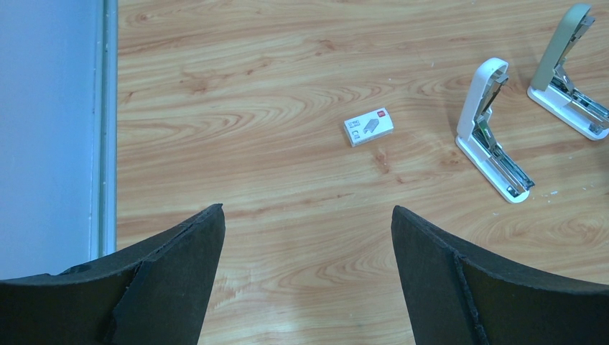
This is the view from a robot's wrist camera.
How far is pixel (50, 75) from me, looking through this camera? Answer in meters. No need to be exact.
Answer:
0.36 meters.
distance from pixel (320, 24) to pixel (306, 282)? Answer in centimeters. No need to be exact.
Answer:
35 centimeters.
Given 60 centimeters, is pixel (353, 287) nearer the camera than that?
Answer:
Yes.
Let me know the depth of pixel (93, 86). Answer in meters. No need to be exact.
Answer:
0.41 meters.
